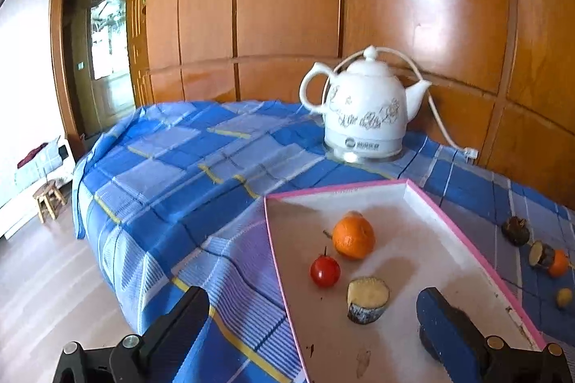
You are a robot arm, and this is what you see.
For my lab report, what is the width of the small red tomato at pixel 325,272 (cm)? I'd put it at 2.6cm.
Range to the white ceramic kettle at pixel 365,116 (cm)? It's about 36.2cm away.
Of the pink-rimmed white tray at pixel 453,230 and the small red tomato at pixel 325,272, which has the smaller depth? The small red tomato is nearer the lens.
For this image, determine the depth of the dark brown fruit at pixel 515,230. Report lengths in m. The camera is 0.258m from the dark brown fruit at pixel 515,230.
